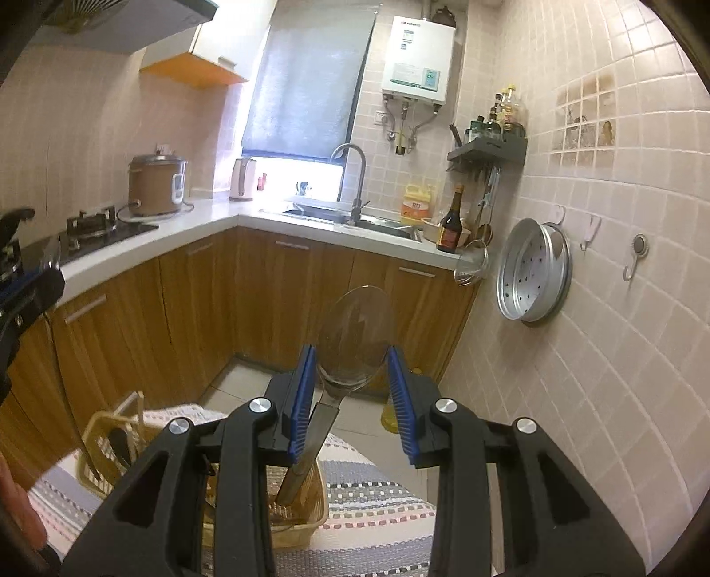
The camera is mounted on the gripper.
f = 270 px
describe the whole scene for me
It's a small kitchen with tan tiled walls, wood-grain lower cabinets and a pale countertop. In the foreground, a black gripper is around a long-handled utensil above a basket on a patterned cloth. A window with a lowered shade lets in light at the back.
Please compute the straight-line distance between the point at <239, 490> and the point at <547, 289>. (in mm) Just the number.
618
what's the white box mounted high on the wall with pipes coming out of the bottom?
a water heater
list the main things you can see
A gripper with blue pads, a basket of utensils, a striped cloth, wooden cabinets, a counter with a sink and stove, and items hung on a tiled wall.
Give the 3D distance separating the round steamer tray at <533, 273> and the point at <361, 294>. (in mm) Just the number.
689
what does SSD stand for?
solid-state drive
For this image, determine the depth of the point at <518, 341>. (in mm) Just the number.
641
Please identify which of the round steamer tray at <533, 273> and the point at <458, 312> is nearest the camera.
round steamer tray at <533, 273>
